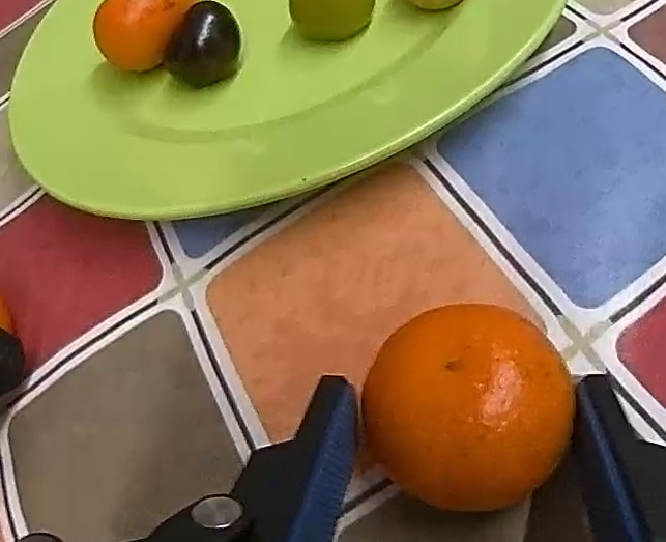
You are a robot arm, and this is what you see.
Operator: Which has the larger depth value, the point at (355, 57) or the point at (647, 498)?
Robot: It's the point at (355, 57).
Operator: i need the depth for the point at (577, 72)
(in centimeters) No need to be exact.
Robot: It's roughly 18 cm from the lens.
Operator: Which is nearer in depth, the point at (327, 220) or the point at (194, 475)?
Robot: The point at (194, 475) sits closer.
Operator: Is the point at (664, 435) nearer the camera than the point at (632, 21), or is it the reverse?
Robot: the point at (664, 435)
